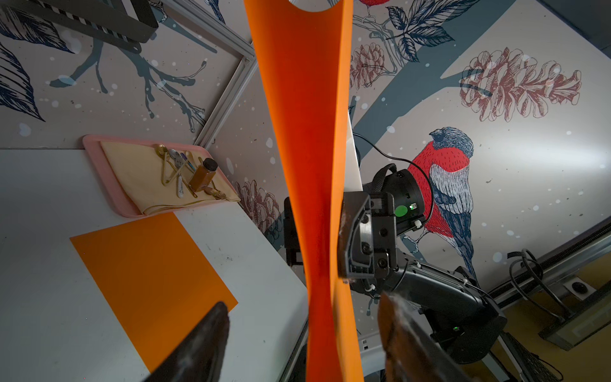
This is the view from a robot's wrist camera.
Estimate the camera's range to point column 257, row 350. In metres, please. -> Its depth is about 0.496 metres.
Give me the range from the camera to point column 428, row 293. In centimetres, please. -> 28.0 centimetres.
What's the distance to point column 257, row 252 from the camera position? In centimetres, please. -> Point column 257, row 252 sits about 70.7 centimetres away.
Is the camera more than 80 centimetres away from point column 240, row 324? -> no
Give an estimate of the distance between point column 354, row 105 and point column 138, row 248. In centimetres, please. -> ~66.3 centimetres
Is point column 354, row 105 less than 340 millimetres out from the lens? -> no
